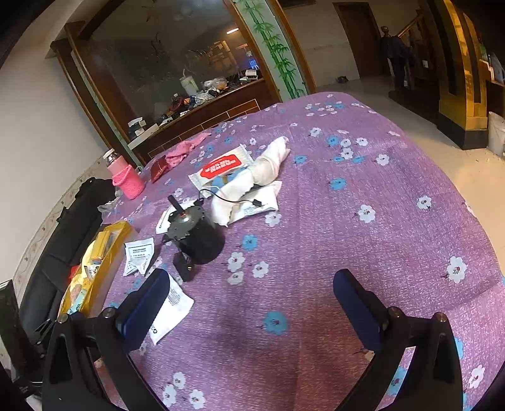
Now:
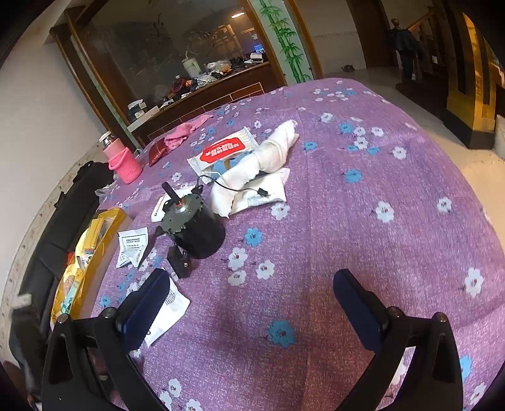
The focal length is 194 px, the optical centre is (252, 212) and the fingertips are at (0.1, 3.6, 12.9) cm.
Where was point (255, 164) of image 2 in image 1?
[250, 178]
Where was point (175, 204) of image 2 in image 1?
[179, 215]
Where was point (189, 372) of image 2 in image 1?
[193, 364]
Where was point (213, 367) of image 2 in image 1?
[215, 357]
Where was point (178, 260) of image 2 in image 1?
[183, 264]
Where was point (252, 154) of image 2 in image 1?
[247, 169]
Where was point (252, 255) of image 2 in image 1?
[248, 258]
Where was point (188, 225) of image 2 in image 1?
[192, 232]
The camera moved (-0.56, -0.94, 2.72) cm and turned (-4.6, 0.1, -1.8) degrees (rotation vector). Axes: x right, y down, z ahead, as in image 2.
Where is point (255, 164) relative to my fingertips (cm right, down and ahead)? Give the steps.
Match in image 1: (250, 178)
Lens distortion: small
With the camera's turn undone = (250, 178) rotated by (4.6, -0.1, 1.8) degrees = (251, 162)
Shift in x = 251 - 255 = -4 px, too small to triangulate
Depth ≈ 23.5 cm
Right of the camera = (x - centre x) × depth / focal length = (255 - 252) × 23.5 / 194 = 0.4 cm
Down from the camera = (y - centre y) × depth / focal length = (164 - 212) × 23.5 / 194 = -5.8 cm
Offset = (right, down, depth) - fingertips = (0.4, -5.8, 23.5) - (0.1, 3.6, 12.9) = (0.3, -9.4, 10.6) cm
Between the fingers? no
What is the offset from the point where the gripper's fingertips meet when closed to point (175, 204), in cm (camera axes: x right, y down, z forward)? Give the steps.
Match in image 1: (179, 215)
Lens distortion: small
With the camera's turn undone = (179, 215) rotated by (4.6, -0.1, 1.8) degrees = (179, 197)
Shift in y = 197 - 204 = -7 px, too small to triangulate
Depth ≈ 20.4 cm
Right of the camera ≈ -8.5 cm
Down from the camera ≈ -0.9 cm
Offset = (right, down, depth) - fingertips = (-8.5, -0.9, 20.4) - (0.1, 3.6, 12.9) = (-8.6, -4.5, 7.5) cm
Between the fingers? no
